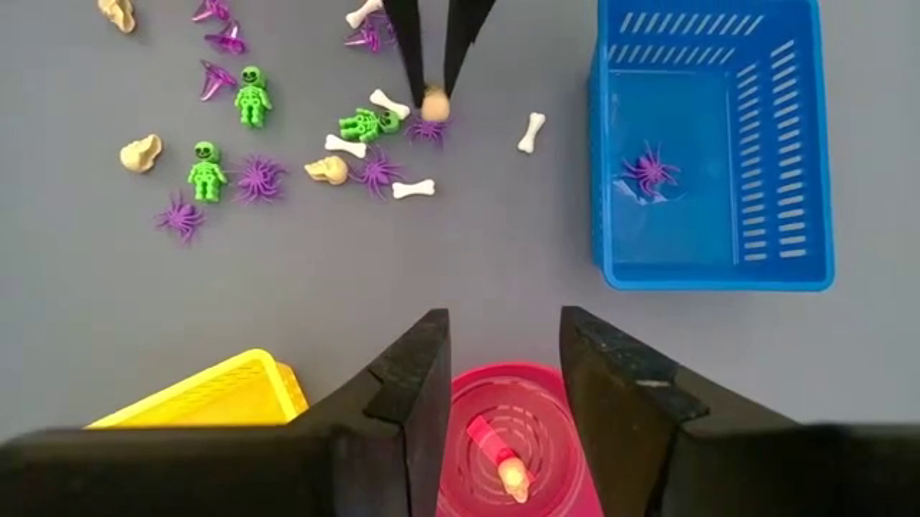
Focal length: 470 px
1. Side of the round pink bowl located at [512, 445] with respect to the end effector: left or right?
Right
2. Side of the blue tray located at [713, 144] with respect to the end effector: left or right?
Right
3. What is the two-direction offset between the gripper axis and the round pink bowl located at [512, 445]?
Right: 2.0 cm; down: 14.0 cm
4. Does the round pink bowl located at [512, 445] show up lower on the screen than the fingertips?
Yes
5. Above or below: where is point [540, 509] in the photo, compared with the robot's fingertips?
Below
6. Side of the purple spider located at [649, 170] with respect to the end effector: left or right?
Right
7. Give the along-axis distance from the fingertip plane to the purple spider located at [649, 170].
18.5 cm
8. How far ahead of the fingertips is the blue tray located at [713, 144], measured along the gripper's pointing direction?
19.6 cm
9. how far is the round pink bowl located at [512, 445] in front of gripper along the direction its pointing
11.7 cm
